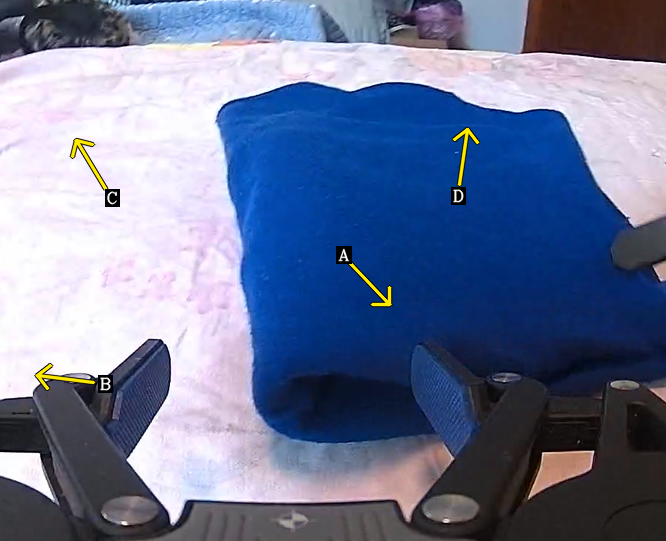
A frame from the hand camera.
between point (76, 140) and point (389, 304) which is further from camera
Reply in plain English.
Point (76, 140) sits farther back.
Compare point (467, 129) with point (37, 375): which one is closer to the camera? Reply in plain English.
Point (37, 375) is the nearer one.
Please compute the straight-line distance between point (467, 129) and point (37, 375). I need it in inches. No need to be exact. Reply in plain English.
About 11 inches.
